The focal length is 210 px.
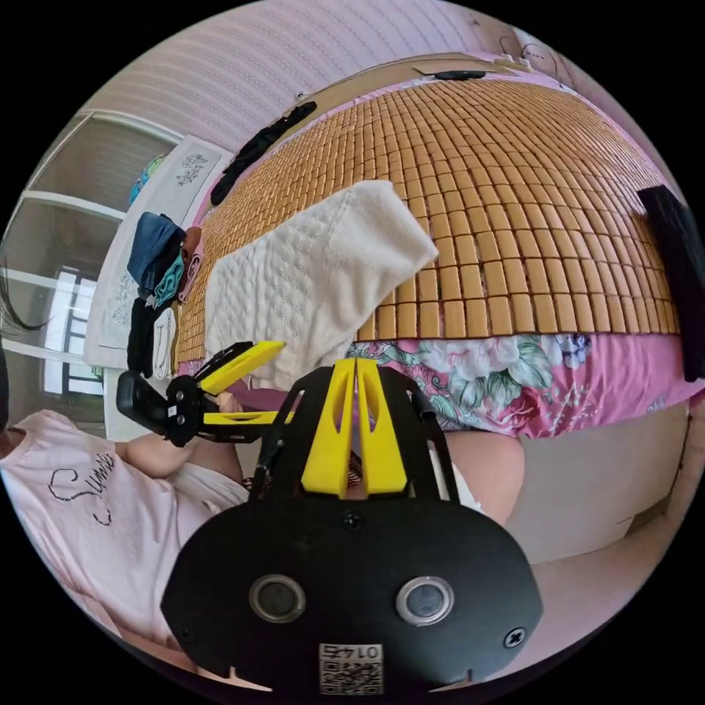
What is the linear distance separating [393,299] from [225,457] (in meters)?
0.491

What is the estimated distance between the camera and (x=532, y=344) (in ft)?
0.480

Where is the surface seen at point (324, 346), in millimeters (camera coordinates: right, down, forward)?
(-35, -16, 239)

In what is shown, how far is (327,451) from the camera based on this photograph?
0.068 metres

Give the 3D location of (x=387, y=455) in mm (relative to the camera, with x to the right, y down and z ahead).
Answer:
(11, 33, 66)

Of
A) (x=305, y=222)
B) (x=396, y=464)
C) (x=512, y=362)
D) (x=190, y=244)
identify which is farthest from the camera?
(x=190, y=244)

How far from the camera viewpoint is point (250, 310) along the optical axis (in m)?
0.316

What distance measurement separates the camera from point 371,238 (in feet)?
0.666

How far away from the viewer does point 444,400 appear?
187mm

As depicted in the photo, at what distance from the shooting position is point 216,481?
13.02 inches

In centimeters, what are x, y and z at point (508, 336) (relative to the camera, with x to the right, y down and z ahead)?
(14.2, -2.1, 15.9)

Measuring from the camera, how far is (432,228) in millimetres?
200

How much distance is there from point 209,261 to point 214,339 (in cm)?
41.0

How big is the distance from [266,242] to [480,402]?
381 mm

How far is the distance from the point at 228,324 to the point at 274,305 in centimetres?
15.0

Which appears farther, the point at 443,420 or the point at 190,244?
the point at 190,244

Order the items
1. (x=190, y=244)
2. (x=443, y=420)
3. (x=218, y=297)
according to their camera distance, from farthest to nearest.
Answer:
(x=190, y=244), (x=218, y=297), (x=443, y=420)

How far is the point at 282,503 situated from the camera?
0.047 m

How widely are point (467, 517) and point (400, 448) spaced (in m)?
0.033

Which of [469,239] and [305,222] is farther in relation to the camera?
[305,222]

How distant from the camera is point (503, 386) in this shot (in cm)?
15.7

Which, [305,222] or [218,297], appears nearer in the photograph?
[305,222]

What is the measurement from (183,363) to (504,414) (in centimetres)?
87.0
